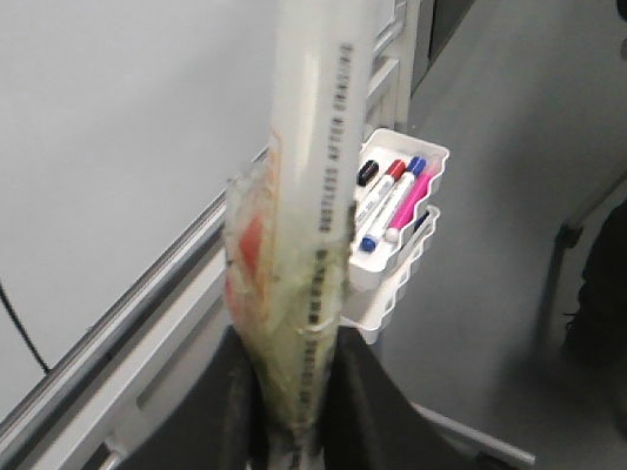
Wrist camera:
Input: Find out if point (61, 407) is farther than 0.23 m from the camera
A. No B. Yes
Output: B.
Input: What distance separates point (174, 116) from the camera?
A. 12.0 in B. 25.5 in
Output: A.
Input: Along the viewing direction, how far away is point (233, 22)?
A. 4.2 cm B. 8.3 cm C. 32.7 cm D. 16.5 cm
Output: C.
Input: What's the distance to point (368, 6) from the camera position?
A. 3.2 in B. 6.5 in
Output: A.
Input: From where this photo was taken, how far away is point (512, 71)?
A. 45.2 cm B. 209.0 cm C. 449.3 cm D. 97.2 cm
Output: B.
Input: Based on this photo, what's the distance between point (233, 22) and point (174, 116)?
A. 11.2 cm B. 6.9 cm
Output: B.
